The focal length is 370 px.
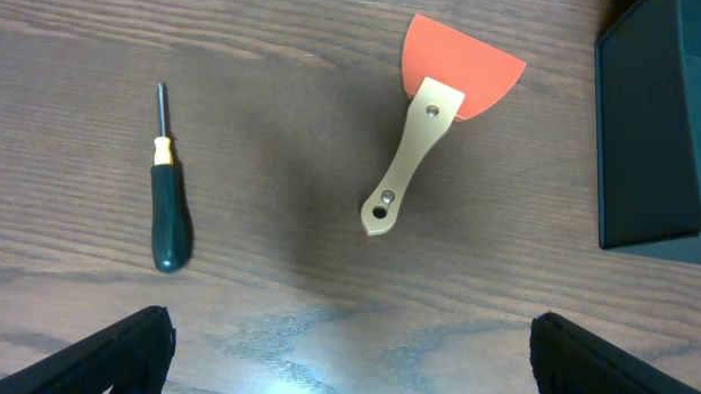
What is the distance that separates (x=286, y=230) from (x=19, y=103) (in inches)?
9.46

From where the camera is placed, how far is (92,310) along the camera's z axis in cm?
25.4

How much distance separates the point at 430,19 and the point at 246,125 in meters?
0.175

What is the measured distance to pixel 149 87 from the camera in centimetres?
29.9

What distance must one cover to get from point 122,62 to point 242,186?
0.500 ft

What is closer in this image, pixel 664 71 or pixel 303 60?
pixel 664 71

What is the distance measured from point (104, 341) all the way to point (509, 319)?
0.247 metres

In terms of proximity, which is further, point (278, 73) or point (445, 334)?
point (278, 73)

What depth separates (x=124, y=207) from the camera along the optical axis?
273 millimetres

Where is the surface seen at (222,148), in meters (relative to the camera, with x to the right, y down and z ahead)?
(-0.099, -0.037, 0.286)

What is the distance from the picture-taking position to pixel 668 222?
0.212 metres

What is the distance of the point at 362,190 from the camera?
27.7 centimetres

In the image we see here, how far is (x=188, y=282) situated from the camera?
0.850 ft

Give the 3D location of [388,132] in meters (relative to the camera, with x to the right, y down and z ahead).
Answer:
(0.030, -0.050, 0.290)

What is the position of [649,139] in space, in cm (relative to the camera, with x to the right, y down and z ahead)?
(19.5, -3.7, 23.6)

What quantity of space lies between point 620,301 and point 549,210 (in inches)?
3.11

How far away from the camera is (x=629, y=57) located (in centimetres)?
26.7

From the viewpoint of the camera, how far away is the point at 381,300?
25.7 centimetres

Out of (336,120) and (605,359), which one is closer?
(605,359)

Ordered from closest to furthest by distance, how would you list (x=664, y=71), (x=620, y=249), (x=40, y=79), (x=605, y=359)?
(x=605, y=359) → (x=664, y=71) → (x=620, y=249) → (x=40, y=79)

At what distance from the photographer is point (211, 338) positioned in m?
0.249

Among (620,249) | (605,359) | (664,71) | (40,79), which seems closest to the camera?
(605,359)

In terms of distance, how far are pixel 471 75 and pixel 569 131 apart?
90 mm
